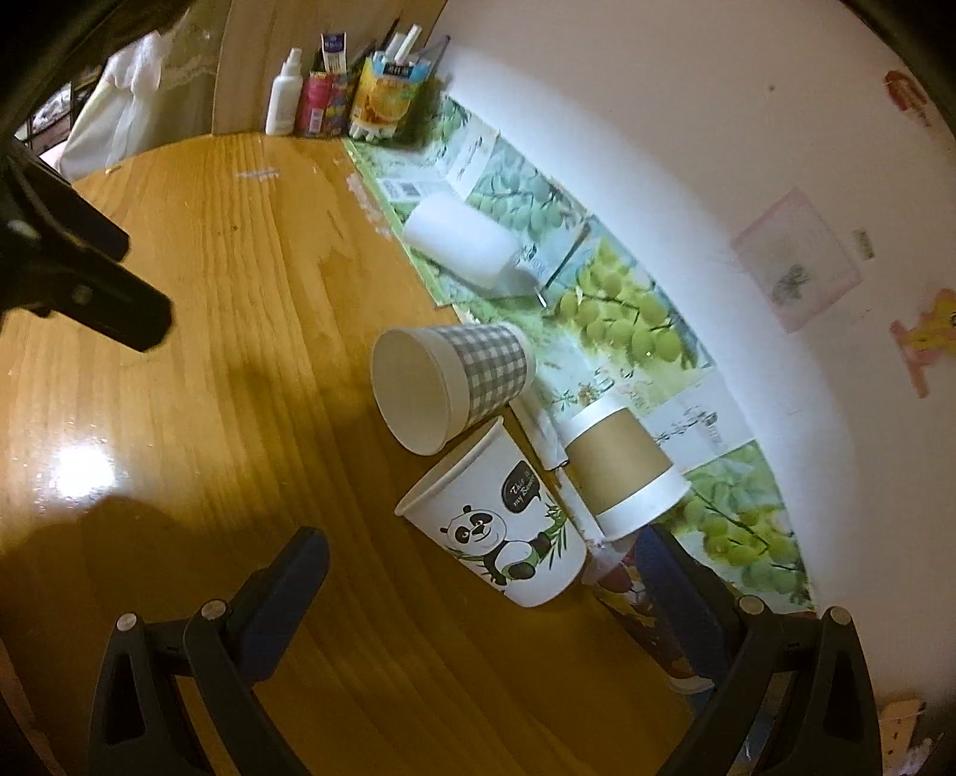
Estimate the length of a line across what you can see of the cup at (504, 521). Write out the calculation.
True size ≈ 5.6 cm
Endpoints: (460, 562), (544, 486)
Size in the image = √((544 - 460)² + (562 - 486)²) = 113 px
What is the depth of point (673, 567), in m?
0.087
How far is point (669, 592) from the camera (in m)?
0.086
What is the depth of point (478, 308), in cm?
30.4
